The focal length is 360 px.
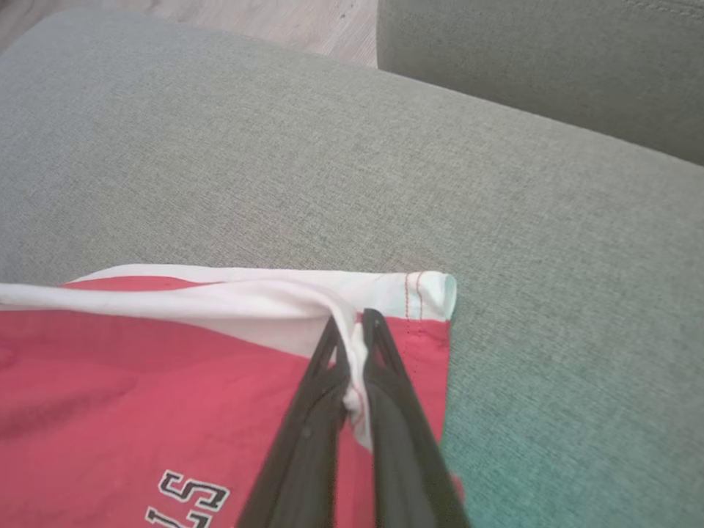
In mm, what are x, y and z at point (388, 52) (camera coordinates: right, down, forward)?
(37, -217, 388)

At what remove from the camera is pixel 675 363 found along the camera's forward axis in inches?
4.79

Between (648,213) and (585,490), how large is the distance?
11.5 cm

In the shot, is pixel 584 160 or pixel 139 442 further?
pixel 584 160

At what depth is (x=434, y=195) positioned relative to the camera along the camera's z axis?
6.97 inches

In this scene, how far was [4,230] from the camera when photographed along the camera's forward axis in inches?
10.35

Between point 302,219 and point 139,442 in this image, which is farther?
point 302,219

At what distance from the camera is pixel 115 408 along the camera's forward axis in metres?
0.14

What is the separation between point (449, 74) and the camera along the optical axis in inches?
13.84

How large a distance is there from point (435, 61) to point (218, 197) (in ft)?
0.85

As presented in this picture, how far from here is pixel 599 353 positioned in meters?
0.13

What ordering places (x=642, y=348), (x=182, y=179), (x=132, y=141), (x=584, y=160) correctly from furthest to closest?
(x=132, y=141), (x=182, y=179), (x=584, y=160), (x=642, y=348)

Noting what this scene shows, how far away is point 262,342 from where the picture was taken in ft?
0.46

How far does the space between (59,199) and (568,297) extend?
0.32 m

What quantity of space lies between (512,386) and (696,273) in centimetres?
8.5

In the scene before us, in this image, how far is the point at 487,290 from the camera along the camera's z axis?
14.8 centimetres

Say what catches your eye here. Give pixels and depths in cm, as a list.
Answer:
- sofa back cushion (600, 81): 27.7 cm

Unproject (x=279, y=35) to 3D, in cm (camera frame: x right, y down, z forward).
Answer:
(-17.3, -53.8, 88.8)
